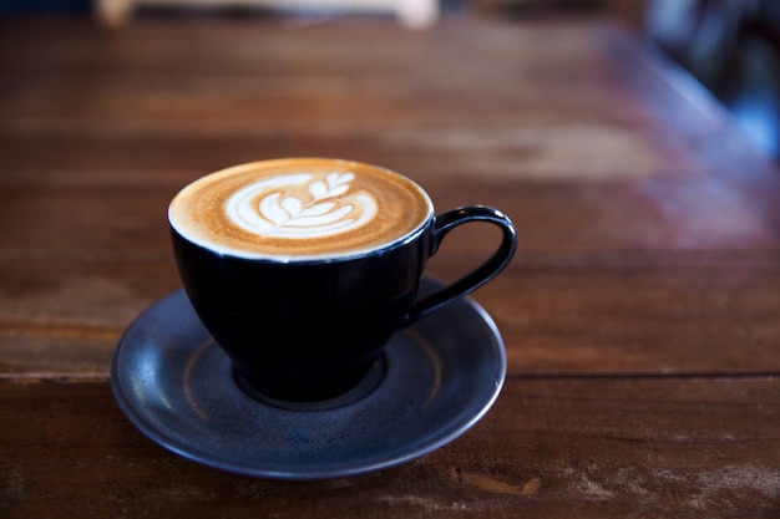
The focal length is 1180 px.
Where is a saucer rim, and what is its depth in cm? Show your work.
Position in the image: (315, 473)
Edge pixels: (125, 413), (499, 391)
Size in the image = √((499 − 125)² + (413 − 391)²) = 375 px
True size ≈ 13.1 cm
Depth = focal length × true size ÷ size in the image = 1180 × 13.1 ÷ 375 = 41.2 cm
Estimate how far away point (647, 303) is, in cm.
53.7
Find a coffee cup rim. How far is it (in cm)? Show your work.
Position in the image: (302, 257)
Edge pixels: (170, 219), (431, 219)
Size in the image = 431 − 170 = 261 px
True size ≈ 9.4 cm
Depth = focal length × true size ÷ size in the image = 1180 × 9.4 ÷ 261 = 42.5 cm
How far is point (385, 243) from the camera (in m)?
0.424
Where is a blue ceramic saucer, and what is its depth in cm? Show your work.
Position in the image: (309, 434)
Edge pixels: (118, 401), (500, 390)
Size in the image = √((500 − 118)² + (401 − 390)²) = 382 px
True size ≈ 14.2 cm
Depth = focal length × true size ÷ size in the image = 1180 × 14.2 ÷ 382 = 43.9 cm
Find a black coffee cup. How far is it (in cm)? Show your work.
Position in the image: (322, 296)
Edge pixels: (204, 324), (513, 252)
Size in the image = √((513 − 204)² + (324 − 252)²) = 317 px
True size ≈ 11.5 cm
Depth = focal length × true size ÷ size in the image = 1180 × 11.5 ÷ 317 = 42.8 cm
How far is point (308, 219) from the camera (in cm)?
44.4
